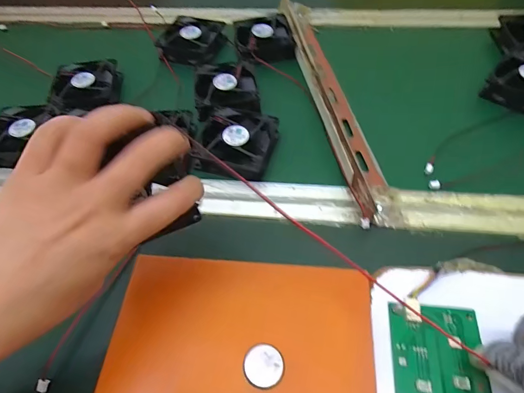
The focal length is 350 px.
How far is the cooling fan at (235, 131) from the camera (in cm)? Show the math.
Edge pixels: (200, 135), (275, 148)
Physical size ≈ 8.6 cm
Size in the image = √((275 - 200)² + (148 - 135)²) = 76 px
Distance = focal length · physical size / size in the image = 350 · 8.6 / 76 = 39.6 cm
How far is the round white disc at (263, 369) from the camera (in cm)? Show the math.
Edge pixels: (263, 343), (263, 389)
Physical size ≈ 3.4 cm
Size in the image = 389 - 343 = 46 px
Distance = focal length · physical size / size in the image = 350 · 3.4 / 46 = 25.9 cm
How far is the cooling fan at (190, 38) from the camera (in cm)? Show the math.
Edge pixels: (155, 42), (225, 42)
Physical size ≈ 10.3 cm
Size in the image = 225 - 155 = 70 px
Distance = focal length · physical size / size in the image = 350 · 10.3 / 70 = 51.5 cm
